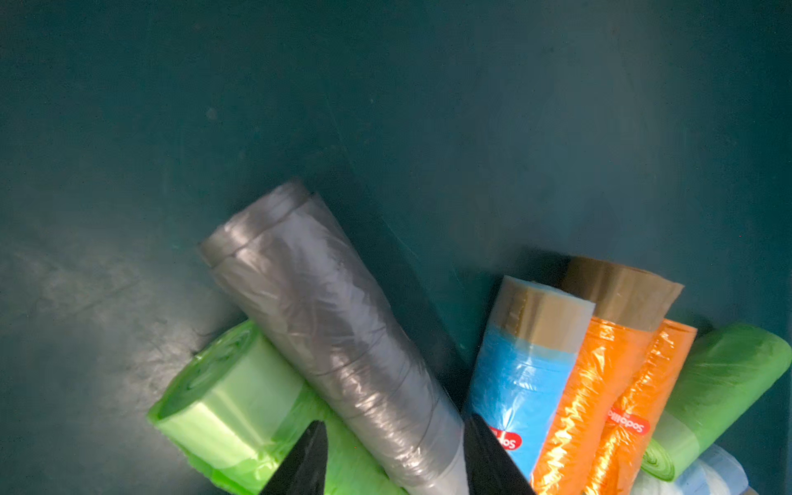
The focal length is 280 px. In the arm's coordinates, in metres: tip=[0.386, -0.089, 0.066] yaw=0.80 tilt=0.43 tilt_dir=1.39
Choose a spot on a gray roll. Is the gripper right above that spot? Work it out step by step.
Gray roll: at (281, 258)
Spot straight below the gripper: (382, 401)
Gap right in the image ~ -0.031 m
Gap up in the image ~ 0.053 m
Image right, in the arm's axes = (cos(yaw), sin(yaw)) = (cos(0.80), sin(0.80)) = (0.697, 0.717)
Image up, in the arm's axes = (-sin(yaw), cos(yaw)) = (-0.717, 0.697)
Move = gap right * image right + gap up * image up = -0.031 * (0.697, 0.717) + 0.053 * (-0.717, 0.697) = (-0.060, 0.015) m
New position = tip + move = (0.386, -0.089) + (-0.060, 0.015) = (0.326, -0.074) m
Distance to move = sqrt((-0.060)**2 + 0.015**2) = 0.062 m
Lined up (within 0.02 m)? 0.062 >= 0.02, so no
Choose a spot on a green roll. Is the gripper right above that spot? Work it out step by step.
Green roll: at (235, 409)
Spot straight below the gripper: (382, 401)
Gap right in the image ~ -0.049 m
Gap up in the image ~ 0.008 m, after correcting for the viewing angle (in raw pixels, the point is below the landing spot)
Image right, in the arm's axes = (cos(yaw), sin(yaw)) = (cos(0.80), sin(0.80)) = (0.697, 0.717)
Image up, in the arm's axes = (-sin(yaw), cos(yaw)) = (-0.717, 0.697)
Move = gap right * image right + gap up * image up = -0.049 * (0.697, 0.717) + 0.008 * (-0.717, 0.697) = (-0.040, -0.030) m
New position = tip + move = (0.386, -0.089) + (-0.040, -0.030) = (0.346, -0.119) m
Distance to move = sqrt((-0.040)**2 + (-0.030)**2) = 0.050 m
Lined up (within 0.02 m)? 0.050 >= 0.02, so no
